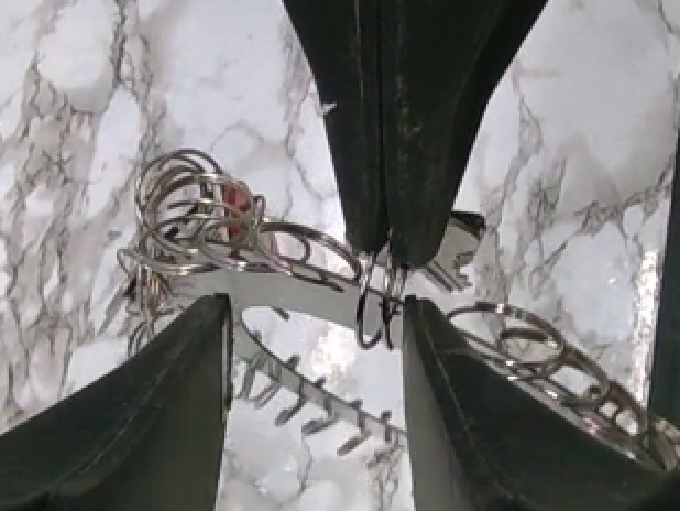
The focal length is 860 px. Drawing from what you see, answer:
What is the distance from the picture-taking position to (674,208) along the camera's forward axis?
0.430 metres

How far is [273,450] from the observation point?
1.335ft

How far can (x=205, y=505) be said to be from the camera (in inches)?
4.88

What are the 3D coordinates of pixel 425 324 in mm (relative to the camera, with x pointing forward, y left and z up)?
(128, -13, -10)

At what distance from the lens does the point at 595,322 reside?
413 millimetres

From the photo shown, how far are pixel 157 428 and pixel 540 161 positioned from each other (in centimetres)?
37.4

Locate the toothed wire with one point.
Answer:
[309, 393]

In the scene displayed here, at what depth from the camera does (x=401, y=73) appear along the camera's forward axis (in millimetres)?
105

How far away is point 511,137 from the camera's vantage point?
1.464ft

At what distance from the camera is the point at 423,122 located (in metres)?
0.112

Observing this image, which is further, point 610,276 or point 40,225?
point 40,225

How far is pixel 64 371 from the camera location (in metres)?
0.427

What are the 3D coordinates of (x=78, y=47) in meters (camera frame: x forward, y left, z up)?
(0.486, 0.149, 0.119)

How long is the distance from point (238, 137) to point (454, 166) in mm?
343

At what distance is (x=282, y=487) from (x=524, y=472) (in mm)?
339

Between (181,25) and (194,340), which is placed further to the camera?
(181,25)

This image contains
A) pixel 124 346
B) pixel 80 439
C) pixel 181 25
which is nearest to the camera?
pixel 80 439

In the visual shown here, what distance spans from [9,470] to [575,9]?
1.470ft
